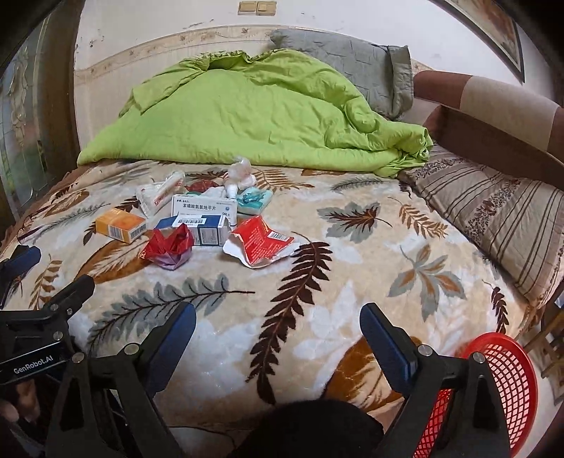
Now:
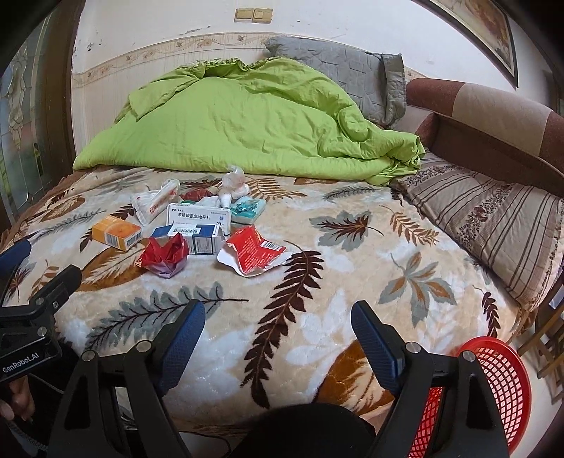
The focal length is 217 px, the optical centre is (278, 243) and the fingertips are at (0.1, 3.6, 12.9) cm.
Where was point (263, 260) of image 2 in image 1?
[270, 251]
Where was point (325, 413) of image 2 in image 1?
[331, 411]
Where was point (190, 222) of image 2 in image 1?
[195, 213]
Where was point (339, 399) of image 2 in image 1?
[347, 396]
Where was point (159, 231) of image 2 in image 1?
[163, 223]
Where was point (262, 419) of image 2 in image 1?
[268, 416]
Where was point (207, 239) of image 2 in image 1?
[213, 230]
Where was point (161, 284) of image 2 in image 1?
[166, 276]
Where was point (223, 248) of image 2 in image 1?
[229, 239]
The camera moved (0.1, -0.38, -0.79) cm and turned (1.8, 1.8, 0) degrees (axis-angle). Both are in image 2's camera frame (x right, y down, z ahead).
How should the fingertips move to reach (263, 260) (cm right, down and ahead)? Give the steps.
In image 1: (270, 251)
Lens distortion: small
Without the rotation = (270, 251) rotated by (-1.8, -1.8, 0) degrees = (263, 258)
Parallax in y = 258 - 260 = -2 px, too small to triangulate
Estimated depth: about 30.4 cm
Right of the camera = (x - centre x) * depth / focal length = (263 - 278) * 30.4 / 217 = -2.1 cm
Down from the camera = (y - centre y) * depth / focal length = (260 - 243) * 30.4 / 217 = 2.4 cm
From the fingertips = (right, down, depth) - fingertips = (-2.1, 2.4, 30.4) - (0.1, 3.6, 12.9) = (-2.2, -1.2, 17.5) cm
Between the fingers? no
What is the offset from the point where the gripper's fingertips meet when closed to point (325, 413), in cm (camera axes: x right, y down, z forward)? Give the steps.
In image 1: (331, 411)
Lens distortion: too large to triangulate
Estimated depth: about 15.7 cm
Right of the camera: about 4.5 cm
Down from the camera: about 16.3 cm
From the fingertips = (right, down, depth) - fingertips = (4.5, 16.3, 15.7) - (0.1, 3.6, 12.9) = (4.4, 12.7, 2.8) cm
Between the fingers? no
